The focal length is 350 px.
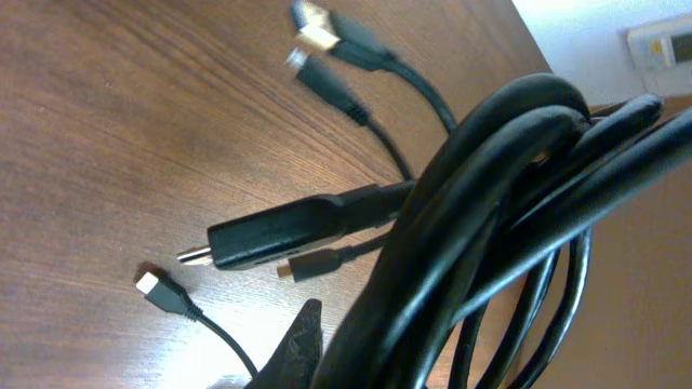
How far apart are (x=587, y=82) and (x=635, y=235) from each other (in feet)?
1.11

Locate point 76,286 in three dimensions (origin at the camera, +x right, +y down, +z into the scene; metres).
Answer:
(-0.186, 0.063, 0.239)

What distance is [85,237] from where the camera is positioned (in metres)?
0.24

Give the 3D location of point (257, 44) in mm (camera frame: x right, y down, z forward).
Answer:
(-80, -136, 315)

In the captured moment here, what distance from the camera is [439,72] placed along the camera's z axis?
0.50 metres

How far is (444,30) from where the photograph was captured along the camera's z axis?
0.50 m

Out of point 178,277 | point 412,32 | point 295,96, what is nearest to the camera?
point 178,277

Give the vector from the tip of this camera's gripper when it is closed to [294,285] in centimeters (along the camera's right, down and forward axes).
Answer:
(-5.2, 5.8, 26.2)

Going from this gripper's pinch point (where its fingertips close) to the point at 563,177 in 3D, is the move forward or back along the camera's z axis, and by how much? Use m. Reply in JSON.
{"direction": "back", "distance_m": 0.028}

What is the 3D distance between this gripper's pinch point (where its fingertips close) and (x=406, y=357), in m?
0.04

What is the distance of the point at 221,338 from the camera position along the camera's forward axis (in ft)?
1.02

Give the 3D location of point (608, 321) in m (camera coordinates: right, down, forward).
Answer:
(0.511, 0.247, 0.678)

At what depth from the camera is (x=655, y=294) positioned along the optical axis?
2.109 ft

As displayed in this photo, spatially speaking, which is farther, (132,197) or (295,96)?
(295,96)

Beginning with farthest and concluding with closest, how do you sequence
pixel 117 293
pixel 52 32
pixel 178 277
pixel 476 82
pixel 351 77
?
1. pixel 476 82
2. pixel 351 77
3. pixel 178 277
4. pixel 117 293
5. pixel 52 32

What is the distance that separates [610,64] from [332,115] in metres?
0.66

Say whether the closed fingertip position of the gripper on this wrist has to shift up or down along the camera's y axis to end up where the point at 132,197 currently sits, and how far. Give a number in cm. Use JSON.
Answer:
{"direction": "up", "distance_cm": 3.2}

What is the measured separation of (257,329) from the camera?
0.33 m

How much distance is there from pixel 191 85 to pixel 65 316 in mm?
188

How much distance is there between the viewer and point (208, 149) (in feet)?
0.96

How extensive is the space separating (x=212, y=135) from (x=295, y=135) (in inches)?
3.24

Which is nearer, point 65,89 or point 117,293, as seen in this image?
point 65,89

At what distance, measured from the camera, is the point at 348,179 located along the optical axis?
39.5 cm

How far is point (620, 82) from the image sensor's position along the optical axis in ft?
2.41

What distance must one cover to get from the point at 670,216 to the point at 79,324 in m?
0.92

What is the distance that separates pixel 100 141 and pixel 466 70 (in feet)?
1.61

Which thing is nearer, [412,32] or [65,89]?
[65,89]
